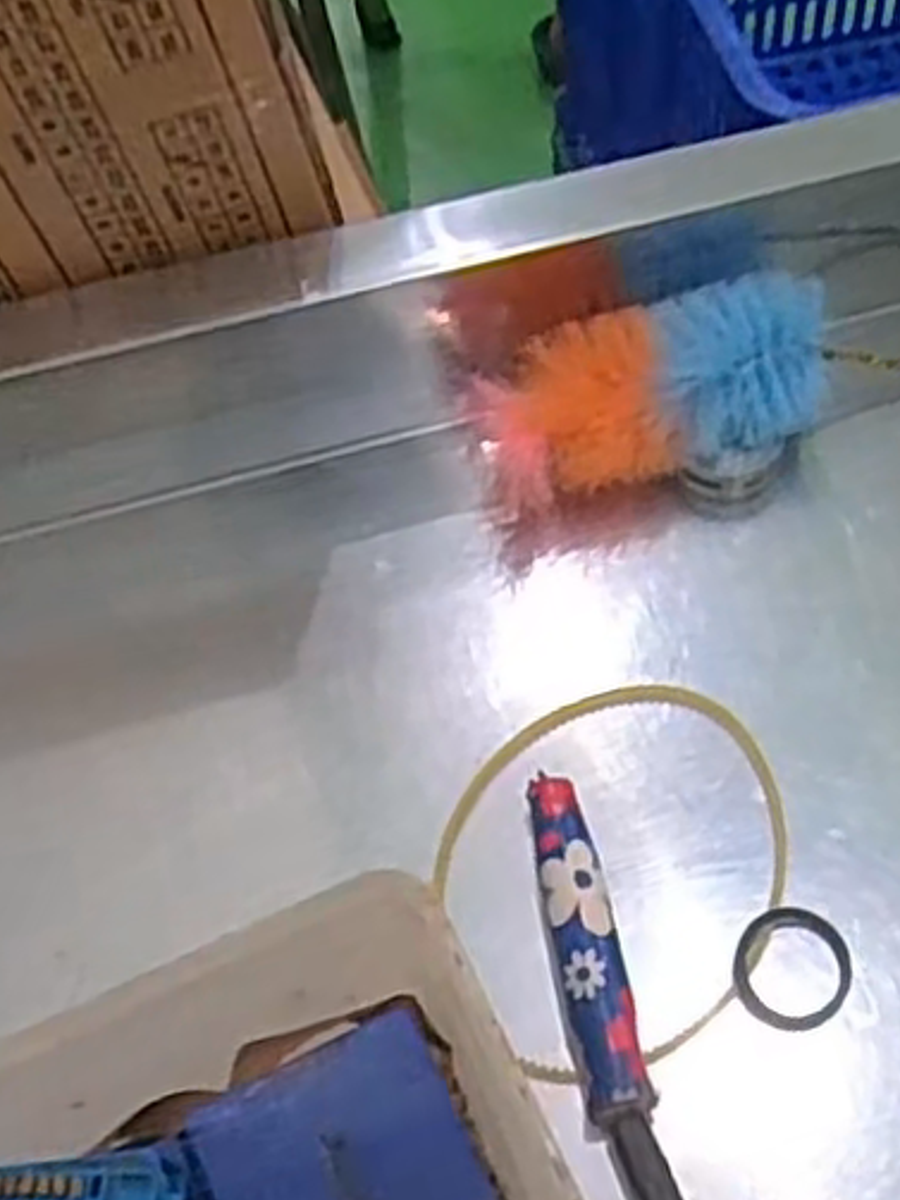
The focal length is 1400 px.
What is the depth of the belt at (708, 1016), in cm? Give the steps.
Opposite edges: (547, 711), (706, 1029)
True span ~ 12.9 cm
Span in the image = sqrt((706 - 547)**2 + (1029 - 711)**2) = 356 px
Depth = focal length * true span / span in the image = 1400 * 12.9 / 356 = 50.7 cm
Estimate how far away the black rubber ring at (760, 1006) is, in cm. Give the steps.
Opposite edges: (792, 906), (792, 1032)
True span ~ 4.5 cm
Span in the image = 1032 - 906 = 126 px
Depth = focal length * true span / span in the image = 1400 * 4.5 / 126 = 50.0 cm
